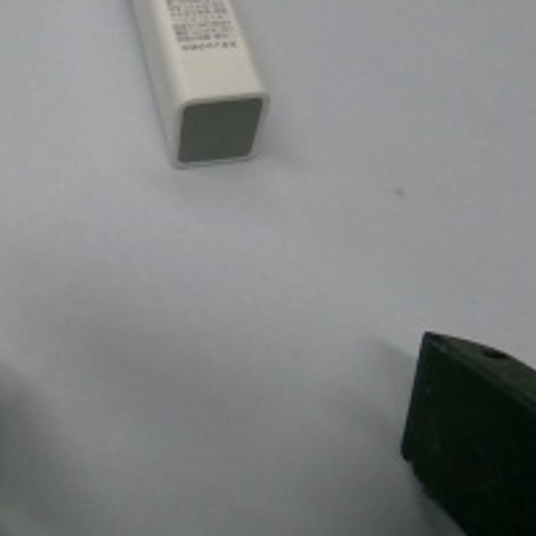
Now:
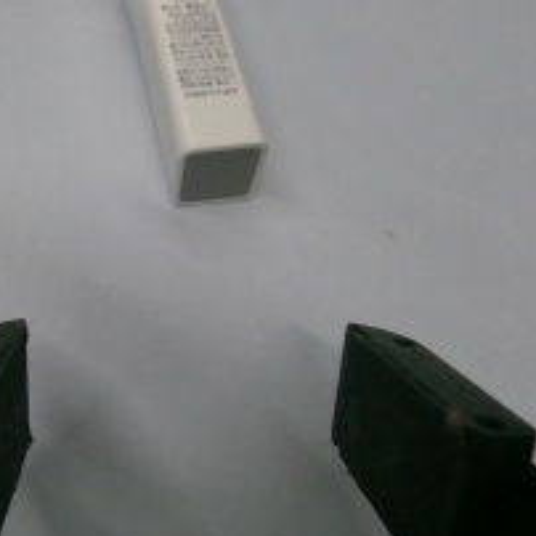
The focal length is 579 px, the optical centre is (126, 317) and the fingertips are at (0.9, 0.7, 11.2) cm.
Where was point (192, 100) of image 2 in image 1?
[189, 53]
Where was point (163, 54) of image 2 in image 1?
[159, 10]
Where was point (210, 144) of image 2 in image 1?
[209, 94]
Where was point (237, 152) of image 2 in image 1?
[238, 103]
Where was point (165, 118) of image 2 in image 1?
[162, 74]
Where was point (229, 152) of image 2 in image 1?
[229, 103]
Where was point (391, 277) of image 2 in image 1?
[407, 239]
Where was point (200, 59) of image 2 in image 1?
[197, 14]
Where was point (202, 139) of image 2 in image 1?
[201, 89]
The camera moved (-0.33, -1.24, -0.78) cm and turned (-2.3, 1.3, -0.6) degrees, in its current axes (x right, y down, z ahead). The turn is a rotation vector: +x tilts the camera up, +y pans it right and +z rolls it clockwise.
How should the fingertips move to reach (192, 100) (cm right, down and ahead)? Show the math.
In image 1: (189, 53)
Lens distortion: small
Without the rotation = (189, 53) rotated by (2.3, -1.3, 0.6) degrees = (180, 26)
Disparity in y = 26 - 100 = -74 px
Pixels from centre = 26 - 317 = -291 px
Depth = (focal length * move down - pixels from centre * move ahead) / disparity = (579 * (-1.24) - (-291) * (-0.78)) / (-74) = (-717.96 - 226.98) / (-74) = -944.94 / (-74) = 12.8 cm
Right of the camera = (x - centre x) * depth / focal length = (192 - 126) * 12.8 / 579 = 1.5 cm
Down from the camera = (y - centre y) * depth / focal length = (100 - 317) * 12.8 / 579 = -4.8 cm
From the fingertips = (right, down, depth) - fingertips = (1.5, -4.8, 12.8) - (0.9, 0.7, 11.2) = (0.6, -5.5, 1.6) cm
Between the fingers? no
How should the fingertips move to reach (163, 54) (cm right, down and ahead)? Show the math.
In image 1: (159, 10)
Lens distortion: small
Without the rotation = (159, 10) rotated by (2.3, -1.3, 0.6) degrees = (150, -20)
Disparity in y = -20 - 54 = -74 px
Pixels from centre = -20 - 317 = -337 px
Depth = (focal length * move down - pixels from centre * move ahead) / disparity = (579 * (-1.24) - (-337) * (-0.78)) / (-74) = (-717.96 - 262.86) / (-74) = -980.82 / (-74) = 13.3 cm
Right of the camera = (x - centre x) * depth / focal length = (163 - 126) * 13.3 / 579 = 0.8 cm
Down from the camera = (y - centre y) * depth / focal length = (54 - 317) * 13.3 / 579 = -6.0 cm
From the fingertips = (right, down, depth) - fingertips = (0.8, -6.0, 13.3) - (0.9, 0.7, 11.2) = (-0.1, -6.7, 2.1) cm
Between the fingers? no
